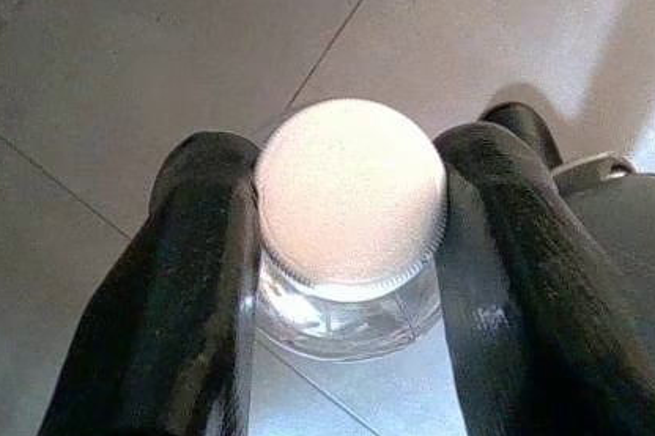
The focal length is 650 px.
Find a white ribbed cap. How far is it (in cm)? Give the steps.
Location: (348, 172)
Endpoints: (350, 99), (350, 301)
Apparent size = 301 - 99 = 202 px
True size ≈ 2.9 cm
Depth = focal length · true size / apparent size = 650 · 2.9 / 202 = 9.3 cm
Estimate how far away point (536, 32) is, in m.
0.619
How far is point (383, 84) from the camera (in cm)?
66.4
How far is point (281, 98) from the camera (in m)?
0.693
